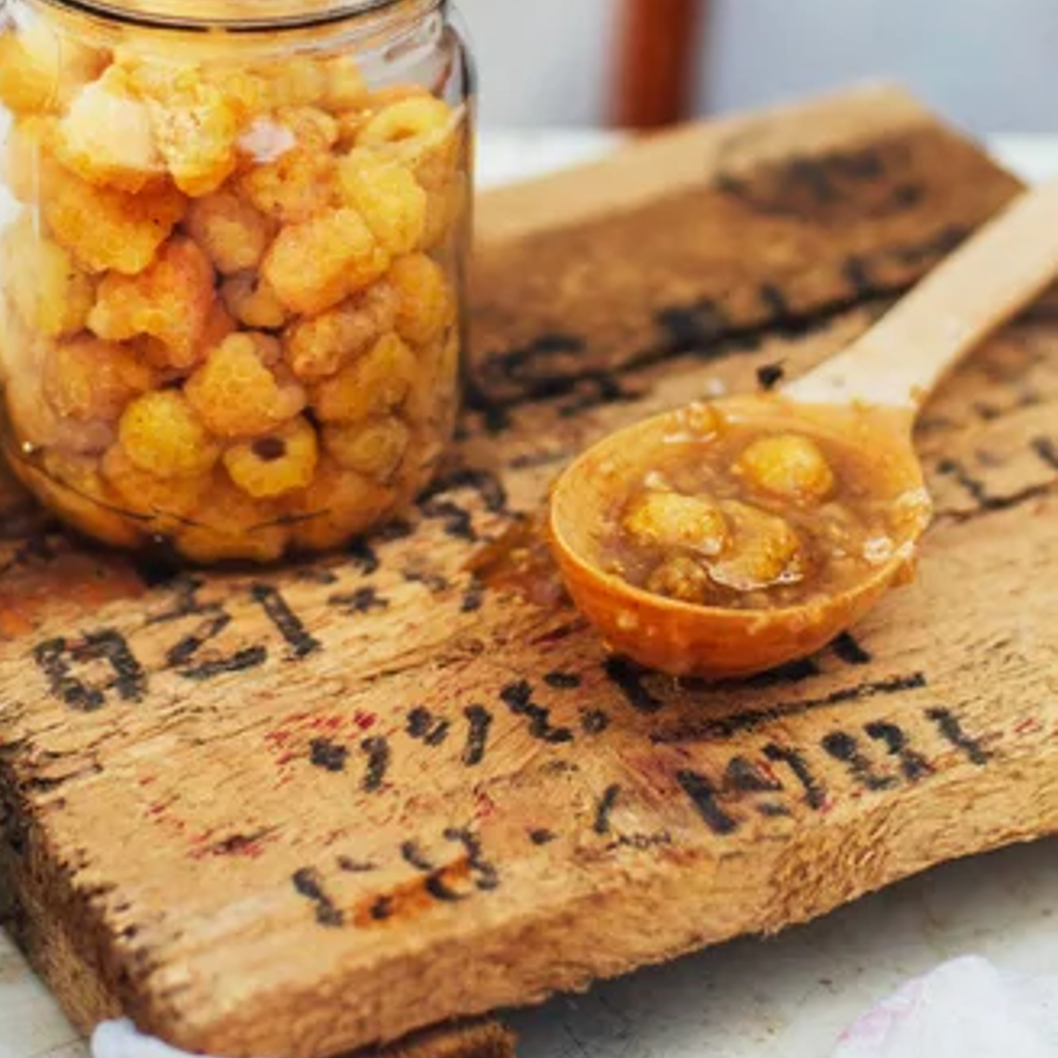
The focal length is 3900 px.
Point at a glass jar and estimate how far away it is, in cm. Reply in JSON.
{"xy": [227, 172], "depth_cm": 66.2}
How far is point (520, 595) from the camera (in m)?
0.695
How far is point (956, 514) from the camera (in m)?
0.721
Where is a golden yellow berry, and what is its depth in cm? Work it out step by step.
Location: (108, 220)
Opposite edges: (43, 201), (166, 237)
Apparent size = √((166 − 43)² + (237 − 201)²) = 128 px
Physical size ≈ 2.2 cm
Depth = focal length × physical size / apparent size = 3900 × 2.2 / 128 = 67.0 cm
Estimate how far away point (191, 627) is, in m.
0.687
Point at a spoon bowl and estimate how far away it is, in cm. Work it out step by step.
Location: (708, 620)
Opposite edges: (569, 588), (924, 488)
Apparent size = √((924 − 569)² + (588 − 488)²) = 369 px
Physical size ≈ 6.3 cm
Depth = focal length × physical size / apparent size = 3900 × 6.3 / 369 = 66.6 cm
